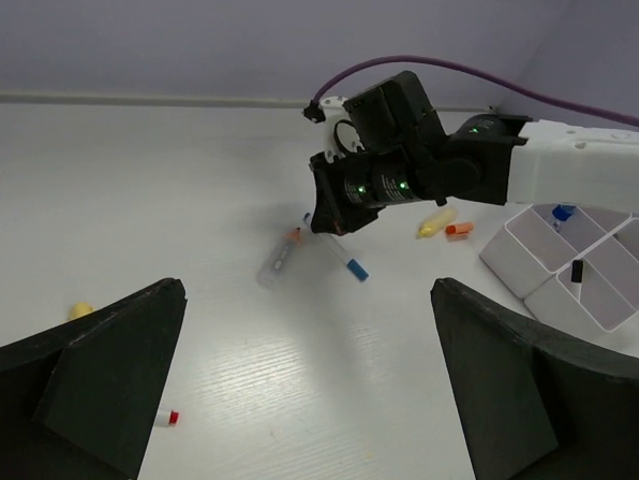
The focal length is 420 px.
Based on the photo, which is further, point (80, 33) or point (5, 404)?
point (80, 33)

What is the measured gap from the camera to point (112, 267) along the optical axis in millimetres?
458

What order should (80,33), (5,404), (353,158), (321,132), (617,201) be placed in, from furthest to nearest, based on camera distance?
(321,132) > (80,33) > (353,158) > (617,201) > (5,404)

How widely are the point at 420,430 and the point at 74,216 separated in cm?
45.6

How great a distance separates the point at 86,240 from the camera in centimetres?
47.0

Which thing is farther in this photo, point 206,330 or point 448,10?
point 448,10

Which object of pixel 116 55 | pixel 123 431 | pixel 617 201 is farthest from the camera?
pixel 116 55

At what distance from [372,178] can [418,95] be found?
91mm

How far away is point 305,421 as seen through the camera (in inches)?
16.39

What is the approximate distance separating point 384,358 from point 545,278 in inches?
10.05

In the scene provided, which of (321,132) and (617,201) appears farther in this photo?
(321,132)

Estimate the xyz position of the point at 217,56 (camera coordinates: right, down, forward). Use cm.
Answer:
(-16.2, -28.9, 66.0)

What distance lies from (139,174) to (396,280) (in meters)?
0.366

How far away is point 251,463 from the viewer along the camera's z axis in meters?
0.381

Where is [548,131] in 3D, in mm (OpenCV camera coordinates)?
(186, -88, 336)

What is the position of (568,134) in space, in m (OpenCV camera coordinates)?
(0.196, -0.083, 0.325)

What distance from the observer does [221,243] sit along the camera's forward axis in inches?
20.43

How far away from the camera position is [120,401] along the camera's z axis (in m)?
0.105

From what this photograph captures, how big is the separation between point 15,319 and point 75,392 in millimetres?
395

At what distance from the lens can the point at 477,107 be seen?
964 millimetres

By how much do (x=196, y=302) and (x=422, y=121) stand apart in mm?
300

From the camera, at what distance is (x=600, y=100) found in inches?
30.79

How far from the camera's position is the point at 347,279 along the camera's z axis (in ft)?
1.770
